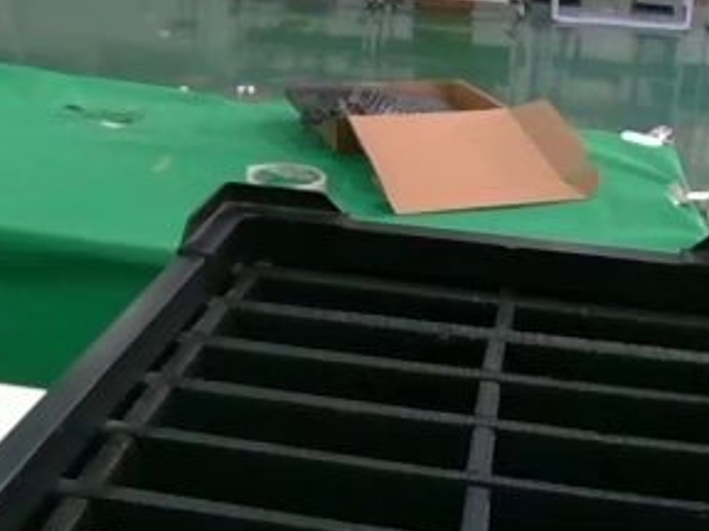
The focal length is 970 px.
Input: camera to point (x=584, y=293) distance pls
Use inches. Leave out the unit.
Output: 20.6
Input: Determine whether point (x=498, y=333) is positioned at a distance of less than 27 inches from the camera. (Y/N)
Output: Y
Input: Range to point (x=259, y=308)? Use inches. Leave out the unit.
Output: 19.4
